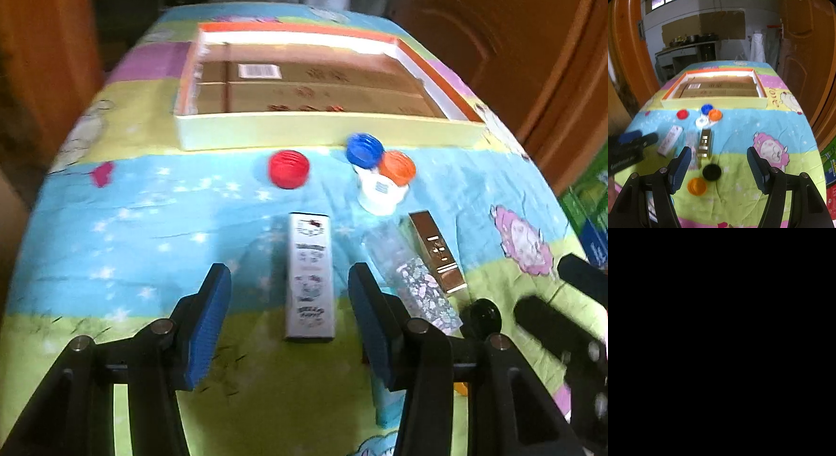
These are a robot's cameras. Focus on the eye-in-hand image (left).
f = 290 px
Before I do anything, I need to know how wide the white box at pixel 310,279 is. 2.6 centimetres wide.
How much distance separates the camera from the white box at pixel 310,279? About 15.3 centimetres from the camera.
